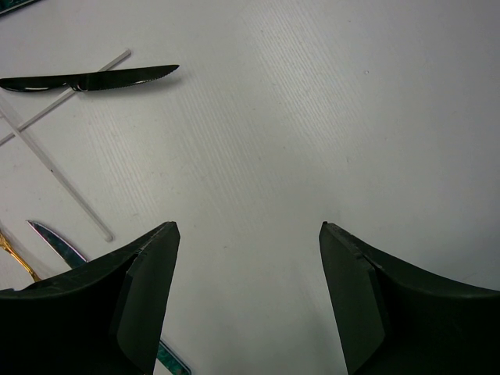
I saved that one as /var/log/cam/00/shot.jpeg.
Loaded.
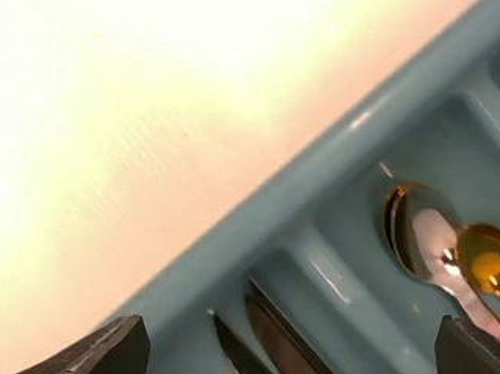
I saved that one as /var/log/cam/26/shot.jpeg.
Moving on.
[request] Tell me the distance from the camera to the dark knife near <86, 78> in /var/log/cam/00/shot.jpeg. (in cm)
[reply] 31.7 cm, roughly.
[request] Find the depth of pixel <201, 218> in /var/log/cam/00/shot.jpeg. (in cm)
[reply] Pixel <201, 218> in /var/log/cam/00/shot.jpeg sits about 30.0 cm away.
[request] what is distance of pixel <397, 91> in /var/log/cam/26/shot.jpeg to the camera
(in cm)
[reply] The depth is 27.1 cm.
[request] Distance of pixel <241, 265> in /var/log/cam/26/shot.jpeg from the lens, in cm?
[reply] About 27.3 cm.
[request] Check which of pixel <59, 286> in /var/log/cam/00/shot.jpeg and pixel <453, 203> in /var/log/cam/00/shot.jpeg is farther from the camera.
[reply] Pixel <453, 203> in /var/log/cam/00/shot.jpeg is the more distant one.
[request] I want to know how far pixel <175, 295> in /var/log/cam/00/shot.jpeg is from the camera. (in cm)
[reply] It's about 29.8 cm away.
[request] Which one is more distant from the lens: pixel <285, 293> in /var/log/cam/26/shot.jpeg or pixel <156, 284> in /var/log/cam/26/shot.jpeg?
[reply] Pixel <285, 293> in /var/log/cam/26/shot.jpeg sits farther back.
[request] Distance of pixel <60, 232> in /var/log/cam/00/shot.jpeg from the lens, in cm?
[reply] Approximately 32.1 cm.
